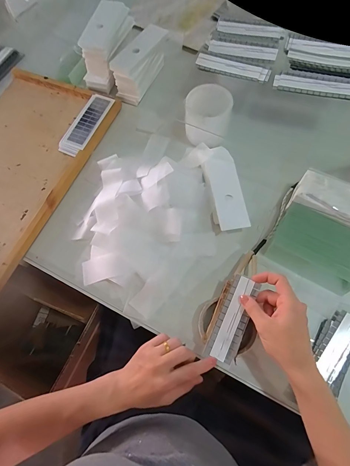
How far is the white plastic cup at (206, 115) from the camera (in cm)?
54.0
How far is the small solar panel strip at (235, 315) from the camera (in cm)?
40.5
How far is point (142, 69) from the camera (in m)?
0.58
